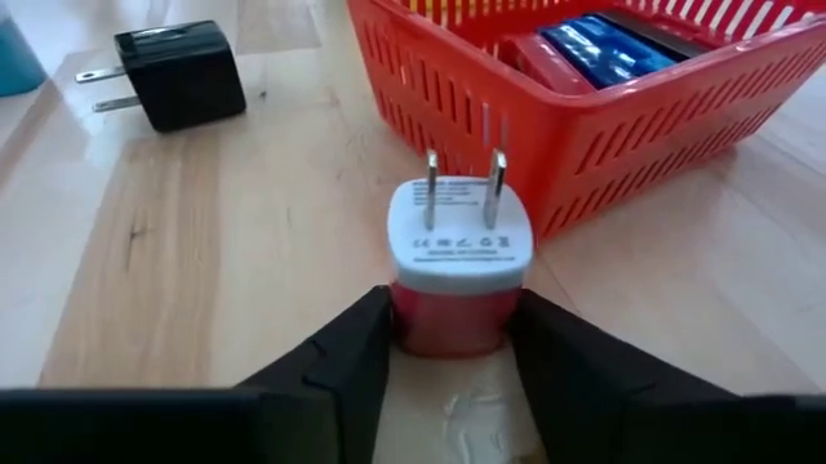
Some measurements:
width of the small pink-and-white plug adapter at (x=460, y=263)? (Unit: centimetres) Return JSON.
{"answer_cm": 2.5}

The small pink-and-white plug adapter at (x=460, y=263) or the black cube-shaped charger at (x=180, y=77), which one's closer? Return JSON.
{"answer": "small pink-and-white plug adapter"}

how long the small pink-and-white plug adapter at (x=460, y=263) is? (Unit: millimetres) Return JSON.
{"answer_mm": 41}

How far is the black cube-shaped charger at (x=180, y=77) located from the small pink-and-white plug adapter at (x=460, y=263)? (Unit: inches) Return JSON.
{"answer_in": 5.1}

